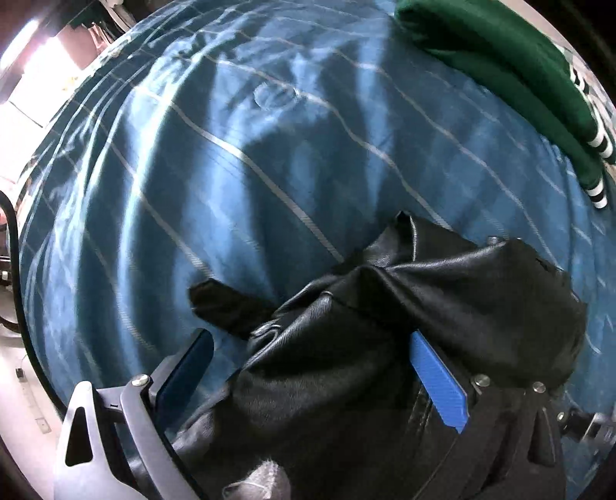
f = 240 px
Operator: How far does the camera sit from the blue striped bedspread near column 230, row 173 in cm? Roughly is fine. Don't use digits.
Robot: Fourteen centimetres.
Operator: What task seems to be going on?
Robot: Handling or folding clothes
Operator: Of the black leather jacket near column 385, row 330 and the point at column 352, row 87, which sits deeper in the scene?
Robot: The point at column 352, row 87.
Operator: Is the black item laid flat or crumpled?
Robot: Crumpled
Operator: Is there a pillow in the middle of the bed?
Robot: No
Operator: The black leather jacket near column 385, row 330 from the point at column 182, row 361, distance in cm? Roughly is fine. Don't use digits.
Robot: Nine centimetres.
